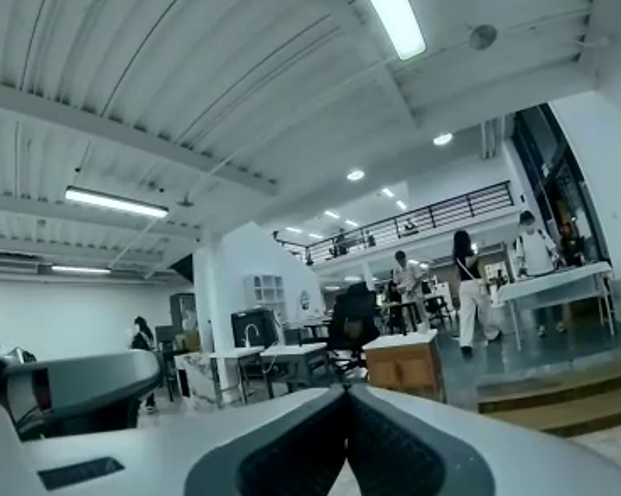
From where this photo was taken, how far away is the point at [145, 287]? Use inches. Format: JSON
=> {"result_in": 193.6}
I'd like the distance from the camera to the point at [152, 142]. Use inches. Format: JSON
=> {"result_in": 80.2}
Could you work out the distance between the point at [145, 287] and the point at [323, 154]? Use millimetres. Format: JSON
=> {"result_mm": 4583}
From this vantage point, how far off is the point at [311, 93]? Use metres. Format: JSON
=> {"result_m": 1.922}
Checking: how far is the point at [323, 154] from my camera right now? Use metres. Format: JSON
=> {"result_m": 2.795}
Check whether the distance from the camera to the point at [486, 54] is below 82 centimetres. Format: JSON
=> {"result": false}
